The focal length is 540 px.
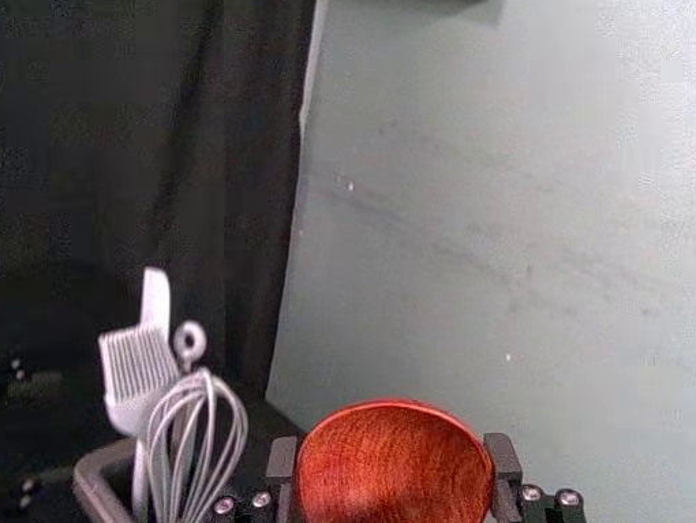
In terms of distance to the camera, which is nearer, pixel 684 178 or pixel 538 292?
pixel 684 178

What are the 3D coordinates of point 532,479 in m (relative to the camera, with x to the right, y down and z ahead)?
(0.261, 0.308, 0.753)

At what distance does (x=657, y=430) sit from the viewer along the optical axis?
634 millimetres

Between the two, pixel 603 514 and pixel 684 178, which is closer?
pixel 684 178

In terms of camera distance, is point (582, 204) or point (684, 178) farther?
point (582, 204)

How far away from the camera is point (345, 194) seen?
0.861m

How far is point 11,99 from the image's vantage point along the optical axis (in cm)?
66.2

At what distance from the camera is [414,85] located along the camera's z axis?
74.7cm

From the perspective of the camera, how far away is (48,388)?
397 mm

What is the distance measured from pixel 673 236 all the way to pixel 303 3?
590mm

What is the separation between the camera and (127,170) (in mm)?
789

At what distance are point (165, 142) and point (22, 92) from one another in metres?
0.192

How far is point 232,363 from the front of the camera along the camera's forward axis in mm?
1012

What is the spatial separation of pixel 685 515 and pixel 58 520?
0.673 m

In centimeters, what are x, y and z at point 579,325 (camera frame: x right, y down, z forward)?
(29.0, 8.0, 66.8)

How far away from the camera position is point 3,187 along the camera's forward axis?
2.307ft

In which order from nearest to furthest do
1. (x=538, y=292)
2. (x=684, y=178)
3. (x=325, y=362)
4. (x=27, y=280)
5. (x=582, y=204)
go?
(x=684, y=178) → (x=582, y=204) → (x=538, y=292) → (x=27, y=280) → (x=325, y=362)

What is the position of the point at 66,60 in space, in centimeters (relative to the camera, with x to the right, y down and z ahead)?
(-35.7, -25.5, 67.9)

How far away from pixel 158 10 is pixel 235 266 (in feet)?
1.374

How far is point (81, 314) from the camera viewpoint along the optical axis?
70.5 cm

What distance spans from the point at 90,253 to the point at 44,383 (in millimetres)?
470

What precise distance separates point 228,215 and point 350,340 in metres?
0.295

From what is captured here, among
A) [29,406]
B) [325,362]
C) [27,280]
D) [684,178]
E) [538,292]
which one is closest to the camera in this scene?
[29,406]
